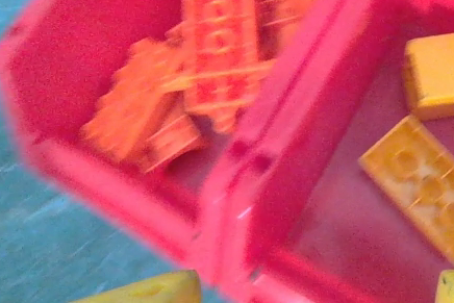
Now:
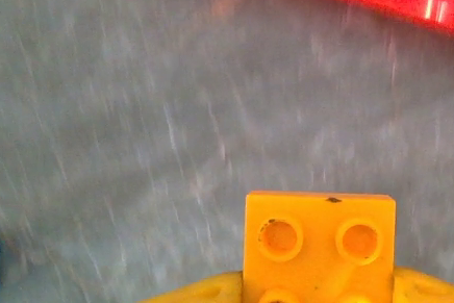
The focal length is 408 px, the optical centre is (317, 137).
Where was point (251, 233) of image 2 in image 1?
moved
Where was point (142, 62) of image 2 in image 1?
out of view
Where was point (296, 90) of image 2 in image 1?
out of view
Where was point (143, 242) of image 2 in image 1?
out of view
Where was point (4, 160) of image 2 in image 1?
out of view
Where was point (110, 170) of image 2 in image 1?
out of view
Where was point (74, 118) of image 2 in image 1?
out of view
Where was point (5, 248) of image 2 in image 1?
out of view
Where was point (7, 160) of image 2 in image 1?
out of view
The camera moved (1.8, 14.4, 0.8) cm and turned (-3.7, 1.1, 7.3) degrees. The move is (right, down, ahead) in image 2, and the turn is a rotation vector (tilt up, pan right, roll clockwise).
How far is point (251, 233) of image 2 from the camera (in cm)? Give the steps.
In image 1: it moved, so can't triangulate
Depth ~ 8.5 cm
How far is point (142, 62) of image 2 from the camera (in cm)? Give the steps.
In image 1: out of view, so can't triangulate
Depth ~ 19.9 cm
